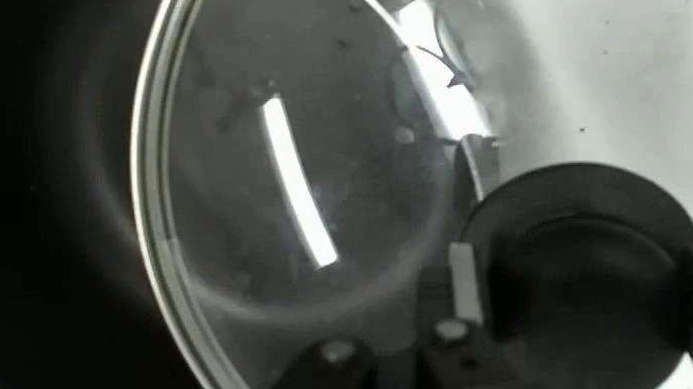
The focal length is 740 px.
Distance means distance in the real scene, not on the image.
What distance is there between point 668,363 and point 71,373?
0.316 meters

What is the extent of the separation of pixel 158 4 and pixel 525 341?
28.3cm

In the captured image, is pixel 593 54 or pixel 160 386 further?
pixel 160 386

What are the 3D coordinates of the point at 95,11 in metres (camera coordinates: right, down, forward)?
(-0.118, -0.087, 0.375)

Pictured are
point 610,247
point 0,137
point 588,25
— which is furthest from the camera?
point 0,137

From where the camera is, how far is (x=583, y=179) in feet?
0.525

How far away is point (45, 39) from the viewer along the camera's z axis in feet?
1.248

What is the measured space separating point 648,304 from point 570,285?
1.7 centimetres

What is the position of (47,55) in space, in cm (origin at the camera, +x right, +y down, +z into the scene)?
(-14.4, -6.8, 38.8)

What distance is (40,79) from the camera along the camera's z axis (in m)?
0.395

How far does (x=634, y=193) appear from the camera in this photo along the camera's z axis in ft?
0.513

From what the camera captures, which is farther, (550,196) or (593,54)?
(593,54)

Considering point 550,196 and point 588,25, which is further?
point 588,25

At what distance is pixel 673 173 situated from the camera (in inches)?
12.94

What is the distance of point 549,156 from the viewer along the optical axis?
347 millimetres

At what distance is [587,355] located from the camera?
150mm

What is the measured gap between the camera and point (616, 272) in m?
0.145

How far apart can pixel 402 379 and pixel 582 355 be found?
50 millimetres

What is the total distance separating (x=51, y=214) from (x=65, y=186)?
1.7cm

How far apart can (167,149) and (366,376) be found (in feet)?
0.459

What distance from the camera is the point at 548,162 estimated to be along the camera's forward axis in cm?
34.8

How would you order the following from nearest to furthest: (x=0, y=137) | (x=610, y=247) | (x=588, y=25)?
(x=610, y=247) < (x=588, y=25) < (x=0, y=137)

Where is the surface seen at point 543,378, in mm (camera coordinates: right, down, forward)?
(42, 39, 153)
